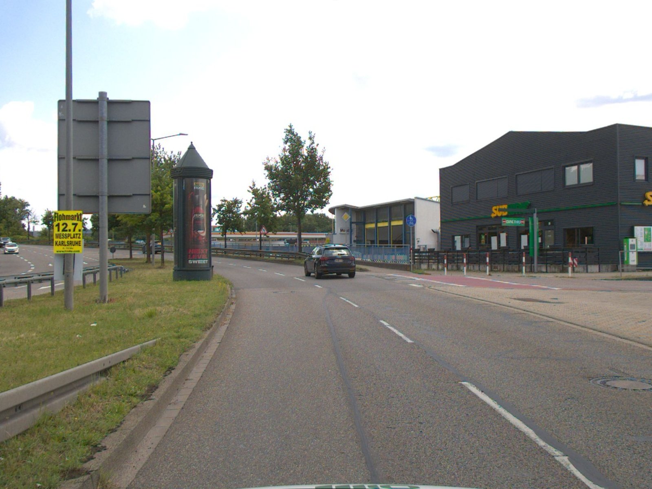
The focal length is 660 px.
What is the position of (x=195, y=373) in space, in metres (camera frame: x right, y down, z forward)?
(-1.61, 1.52, 8.18)

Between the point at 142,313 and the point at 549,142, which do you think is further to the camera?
the point at 549,142

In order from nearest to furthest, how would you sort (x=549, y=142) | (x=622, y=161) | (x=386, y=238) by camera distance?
(x=622, y=161) → (x=549, y=142) → (x=386, y=238)

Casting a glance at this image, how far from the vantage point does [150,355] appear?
829cm

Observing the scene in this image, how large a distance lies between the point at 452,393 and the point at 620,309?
31.7ft

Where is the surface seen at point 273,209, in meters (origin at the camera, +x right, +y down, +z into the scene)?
(-4.95, -3.13, 61.78)

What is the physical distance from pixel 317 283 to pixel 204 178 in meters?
6.44

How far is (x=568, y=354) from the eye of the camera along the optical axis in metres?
9.03

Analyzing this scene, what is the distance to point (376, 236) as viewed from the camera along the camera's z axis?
7119 cm

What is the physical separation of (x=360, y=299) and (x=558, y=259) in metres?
22.8

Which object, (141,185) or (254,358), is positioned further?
(141,185)

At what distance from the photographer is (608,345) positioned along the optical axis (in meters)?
9.76

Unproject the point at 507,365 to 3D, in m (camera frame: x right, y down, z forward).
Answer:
(2.34, 1.48, 8.45)

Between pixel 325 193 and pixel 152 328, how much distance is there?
37.5 m

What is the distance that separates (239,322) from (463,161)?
36.7m

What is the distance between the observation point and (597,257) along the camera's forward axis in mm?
35684

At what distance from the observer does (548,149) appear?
39.1 metres

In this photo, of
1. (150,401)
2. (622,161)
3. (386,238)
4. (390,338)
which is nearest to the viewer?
(150,401)

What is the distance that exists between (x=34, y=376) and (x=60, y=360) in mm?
1130

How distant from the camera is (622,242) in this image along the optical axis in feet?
112

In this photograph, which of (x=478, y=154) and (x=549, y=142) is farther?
(x=478, y=154)

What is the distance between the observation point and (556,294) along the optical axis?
19.6 meters

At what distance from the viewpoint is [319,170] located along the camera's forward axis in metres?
49.1
